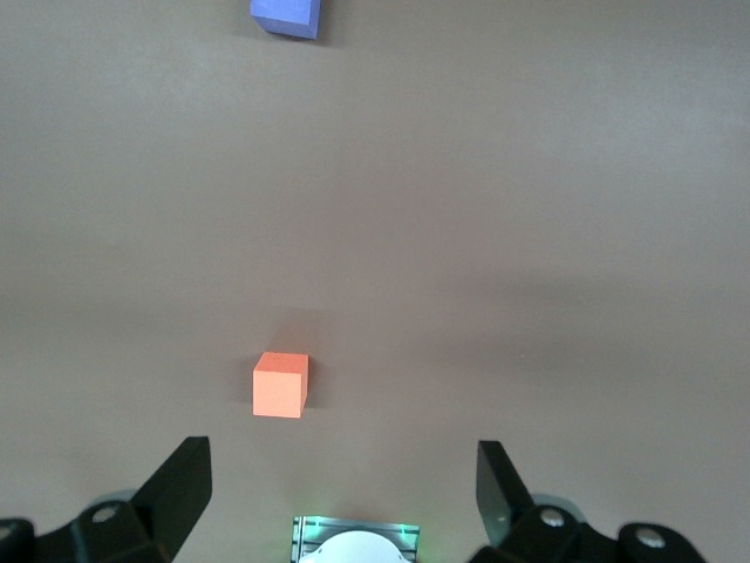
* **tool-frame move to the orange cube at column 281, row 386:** 11 centimeters to the left, 12 centimeters down, 39 centimeters forward
